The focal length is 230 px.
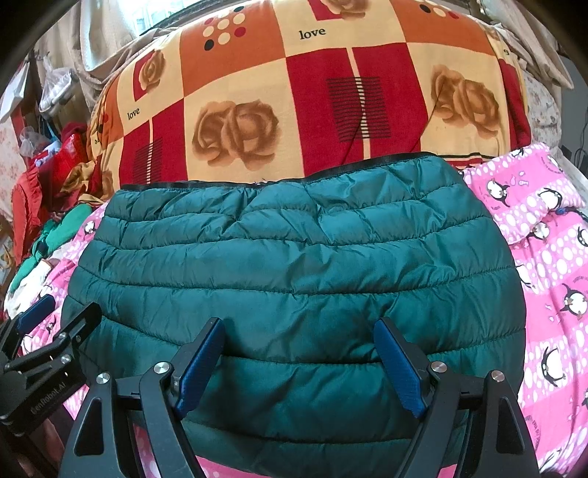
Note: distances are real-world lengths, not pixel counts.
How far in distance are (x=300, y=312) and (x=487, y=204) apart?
38.3 cm

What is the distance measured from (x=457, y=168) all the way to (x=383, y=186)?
0.966 ft

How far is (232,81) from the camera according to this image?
356 millimetres

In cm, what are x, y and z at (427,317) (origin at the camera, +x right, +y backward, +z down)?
(7.6, -11.3, 3.3)

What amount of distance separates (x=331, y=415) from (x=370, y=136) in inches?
16.62

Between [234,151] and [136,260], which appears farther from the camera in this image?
[234,151]

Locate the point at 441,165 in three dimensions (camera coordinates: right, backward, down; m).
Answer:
(0.142, -0.174, -0.093)

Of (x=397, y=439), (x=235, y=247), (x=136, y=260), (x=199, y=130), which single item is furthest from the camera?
(x=199, y=130)

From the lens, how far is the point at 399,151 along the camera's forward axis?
1.161 feet

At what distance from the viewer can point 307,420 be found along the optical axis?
0.09 meters

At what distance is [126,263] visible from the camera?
182 mm

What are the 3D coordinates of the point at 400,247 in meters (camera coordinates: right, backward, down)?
(0.073, -0.147, -0.009)

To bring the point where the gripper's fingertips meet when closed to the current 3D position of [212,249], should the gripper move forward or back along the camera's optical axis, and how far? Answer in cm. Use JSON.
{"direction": "forward", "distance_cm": 2.7}

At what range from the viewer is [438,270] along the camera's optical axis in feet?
0.43

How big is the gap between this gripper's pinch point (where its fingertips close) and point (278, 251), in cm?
4.8

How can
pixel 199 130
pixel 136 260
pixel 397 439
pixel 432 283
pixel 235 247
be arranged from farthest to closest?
pixel 199 130
pixel 136 260
pixel 235 247
pixel 432 283
pixel 397 439

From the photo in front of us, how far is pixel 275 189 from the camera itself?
0.21 metres

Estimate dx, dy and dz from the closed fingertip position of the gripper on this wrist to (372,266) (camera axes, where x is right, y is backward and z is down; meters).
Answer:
(0.047, -0.010, -0.033)

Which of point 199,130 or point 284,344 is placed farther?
point 199,130

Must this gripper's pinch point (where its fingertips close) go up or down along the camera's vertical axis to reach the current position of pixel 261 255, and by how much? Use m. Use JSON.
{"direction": "up", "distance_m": 0.040}

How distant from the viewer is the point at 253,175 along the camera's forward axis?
41.9 centimetres

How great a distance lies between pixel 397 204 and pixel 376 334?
113 mm

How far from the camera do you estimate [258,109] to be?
37.5cm

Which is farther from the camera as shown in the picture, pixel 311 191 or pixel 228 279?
pixel 311 191

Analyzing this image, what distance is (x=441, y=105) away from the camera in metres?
0.31

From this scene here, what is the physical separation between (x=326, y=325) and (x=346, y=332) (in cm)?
1.2

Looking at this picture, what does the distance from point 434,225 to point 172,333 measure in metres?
0.20
